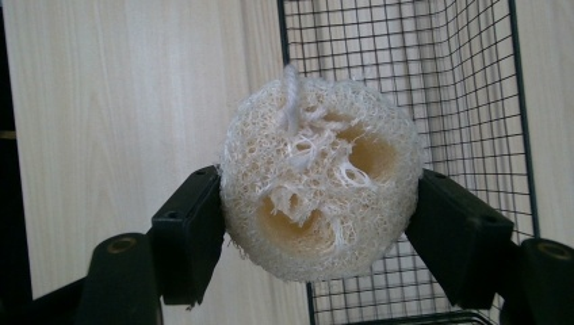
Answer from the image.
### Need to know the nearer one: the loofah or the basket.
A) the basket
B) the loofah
B) the loofah

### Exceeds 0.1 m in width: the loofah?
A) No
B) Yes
A) No

